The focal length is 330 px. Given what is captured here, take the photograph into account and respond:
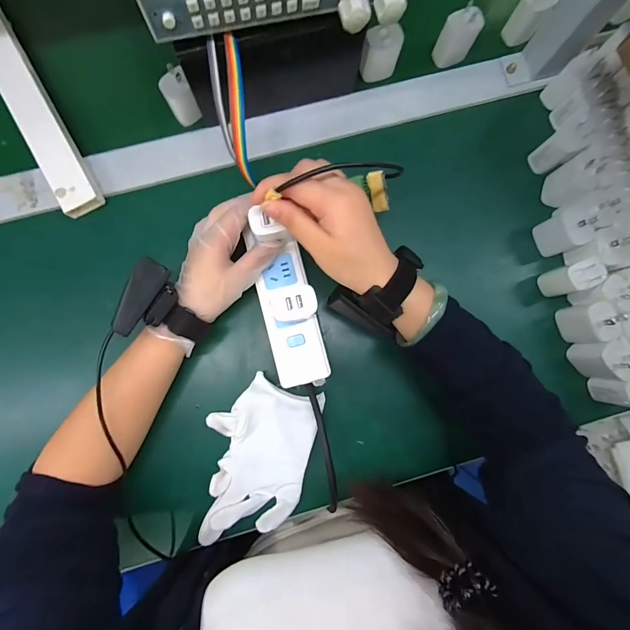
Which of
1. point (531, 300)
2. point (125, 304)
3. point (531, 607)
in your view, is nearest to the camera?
point (531, 607)

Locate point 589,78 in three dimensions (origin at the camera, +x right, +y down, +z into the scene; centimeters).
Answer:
(30.9, -26.6, 37.6)

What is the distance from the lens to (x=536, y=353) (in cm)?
38.9

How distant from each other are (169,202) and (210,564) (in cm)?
39.3

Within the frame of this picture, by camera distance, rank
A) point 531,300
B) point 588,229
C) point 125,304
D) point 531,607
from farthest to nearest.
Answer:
1. point 531,300
2. point 588,229
3. point 125,304
4. point 531,607

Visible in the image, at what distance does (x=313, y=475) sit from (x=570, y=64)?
53.9cm

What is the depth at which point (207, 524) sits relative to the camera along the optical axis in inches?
13.58

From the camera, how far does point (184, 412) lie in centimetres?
36.4

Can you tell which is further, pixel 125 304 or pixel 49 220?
pixel 49 220

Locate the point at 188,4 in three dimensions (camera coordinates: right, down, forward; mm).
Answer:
(-97, -237, 256)

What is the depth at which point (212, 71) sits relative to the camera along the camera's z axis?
297 mm

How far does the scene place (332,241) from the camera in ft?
0.872

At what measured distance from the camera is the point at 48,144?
1.181ft

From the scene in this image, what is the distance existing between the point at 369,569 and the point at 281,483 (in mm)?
135

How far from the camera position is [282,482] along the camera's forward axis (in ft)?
1.179

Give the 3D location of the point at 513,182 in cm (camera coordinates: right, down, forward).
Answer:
(24.6, -16.5, 41.5)

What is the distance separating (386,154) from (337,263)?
0.777ft

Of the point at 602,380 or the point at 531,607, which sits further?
the point at 602,380

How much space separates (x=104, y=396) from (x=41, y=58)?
420 mm

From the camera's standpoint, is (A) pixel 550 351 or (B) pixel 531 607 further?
(A) pixel 550 351

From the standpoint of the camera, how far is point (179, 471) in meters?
0.358

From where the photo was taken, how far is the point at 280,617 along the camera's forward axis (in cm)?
22.8

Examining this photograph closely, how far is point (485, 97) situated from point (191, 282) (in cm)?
41.1
